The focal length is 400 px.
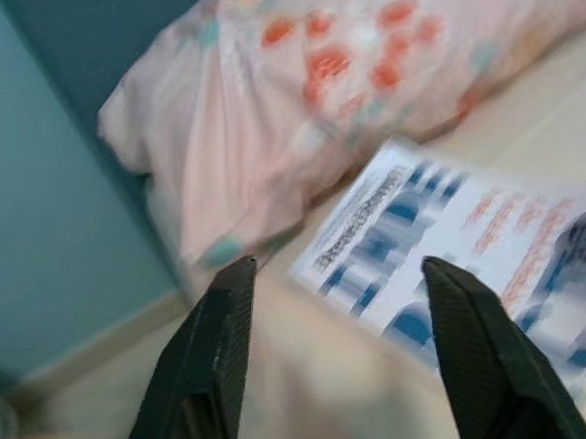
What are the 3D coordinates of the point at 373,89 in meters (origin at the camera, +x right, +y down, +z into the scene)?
(0.069, -0.112, 0.344)

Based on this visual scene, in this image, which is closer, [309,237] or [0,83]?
[309,237]

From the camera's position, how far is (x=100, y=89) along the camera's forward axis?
533 mm

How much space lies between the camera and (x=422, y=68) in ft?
1.18

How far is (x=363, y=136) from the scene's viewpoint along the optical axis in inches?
13.61

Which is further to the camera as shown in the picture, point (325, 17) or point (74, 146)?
point (74, 146)

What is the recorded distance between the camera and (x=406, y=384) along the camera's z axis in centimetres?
23.0

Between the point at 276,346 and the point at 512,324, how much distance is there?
0.22 m

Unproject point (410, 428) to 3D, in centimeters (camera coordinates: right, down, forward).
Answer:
(6.2, 11.1, 21.2)

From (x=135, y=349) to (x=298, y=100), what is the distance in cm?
73.4

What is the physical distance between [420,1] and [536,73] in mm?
183

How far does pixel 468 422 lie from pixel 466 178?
0.24 meters

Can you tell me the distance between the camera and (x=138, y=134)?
43.6 cm

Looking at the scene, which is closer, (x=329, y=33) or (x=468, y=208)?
(x=468, y=208)

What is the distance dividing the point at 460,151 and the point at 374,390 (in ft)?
0.83

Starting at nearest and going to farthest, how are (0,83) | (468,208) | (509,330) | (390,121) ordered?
(509,330) → (468,208) → (390,121) → (0,83)

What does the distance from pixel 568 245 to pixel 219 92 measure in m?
0.27

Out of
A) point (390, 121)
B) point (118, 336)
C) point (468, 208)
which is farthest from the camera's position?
point (118, 336)

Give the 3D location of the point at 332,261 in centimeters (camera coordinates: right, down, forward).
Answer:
(2.9, 3.1, 29.8)

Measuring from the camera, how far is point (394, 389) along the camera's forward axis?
0.752 ft

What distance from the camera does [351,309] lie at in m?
0.27

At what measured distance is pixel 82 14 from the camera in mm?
496

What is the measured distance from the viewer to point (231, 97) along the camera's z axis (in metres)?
0.33
